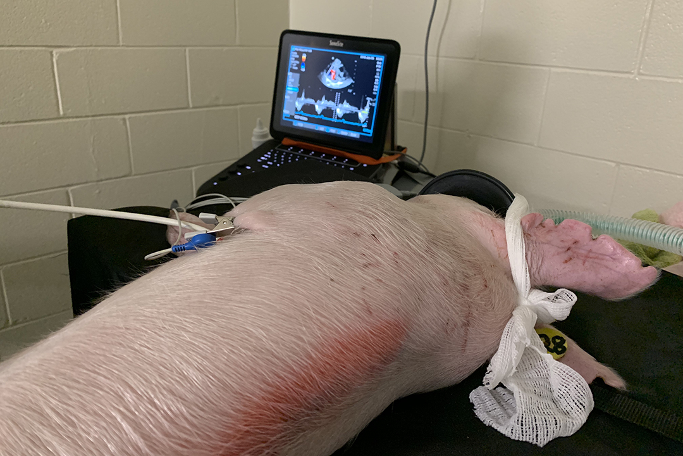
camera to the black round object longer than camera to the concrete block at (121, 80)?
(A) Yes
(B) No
B
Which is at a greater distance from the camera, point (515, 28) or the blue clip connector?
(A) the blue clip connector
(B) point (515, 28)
B
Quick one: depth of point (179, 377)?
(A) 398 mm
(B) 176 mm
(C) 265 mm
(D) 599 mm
D
